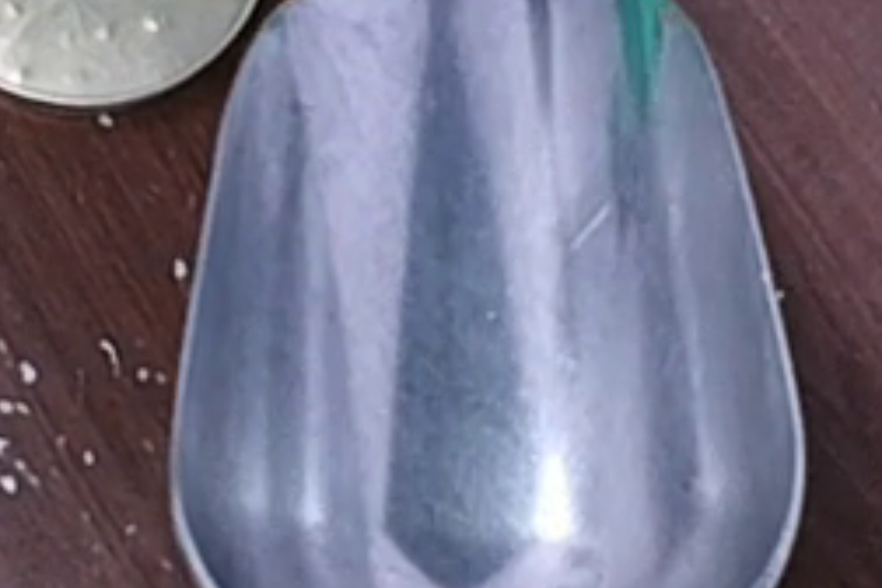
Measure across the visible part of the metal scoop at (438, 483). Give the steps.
Real size: about 5.7 cm
Edges: (171, 464), (800, 509)
Apparent size = sqrt((800 - 171)^2 + (509 - 464)^2) = 631 px
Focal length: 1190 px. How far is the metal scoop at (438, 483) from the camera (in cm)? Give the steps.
Distance from the camera = focal length * real size / apparent size = 1190 * 5.7 / 631 = 10.7 cm
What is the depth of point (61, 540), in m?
0.226
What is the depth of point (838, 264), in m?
0.295
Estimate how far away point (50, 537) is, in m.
0.226
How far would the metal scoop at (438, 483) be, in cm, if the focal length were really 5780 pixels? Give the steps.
Distance from the camera = focal length * real size / apparent size = 5780 * 5.7 / 631 = 52.2 cm
